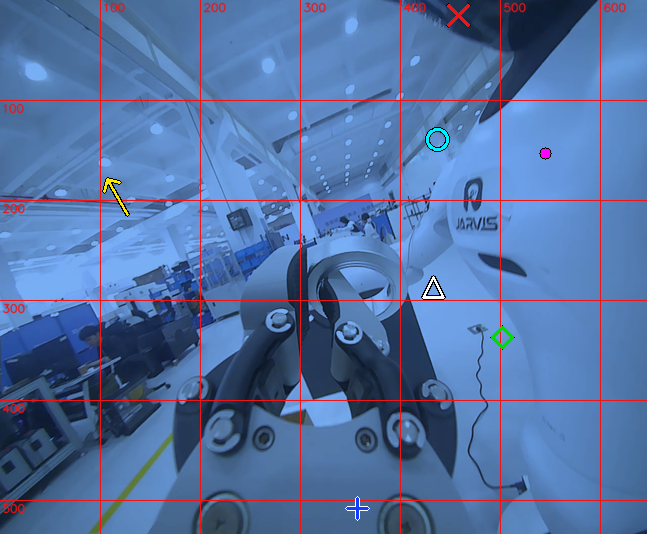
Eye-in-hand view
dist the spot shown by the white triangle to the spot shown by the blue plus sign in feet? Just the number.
11.8
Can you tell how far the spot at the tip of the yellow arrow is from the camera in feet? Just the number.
18.2
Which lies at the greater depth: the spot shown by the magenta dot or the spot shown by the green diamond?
spot shown by the green diamond
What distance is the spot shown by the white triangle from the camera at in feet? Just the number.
10.7
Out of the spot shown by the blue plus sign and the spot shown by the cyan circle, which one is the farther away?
spot shown by the cyan circle
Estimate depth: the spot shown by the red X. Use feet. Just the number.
0.7
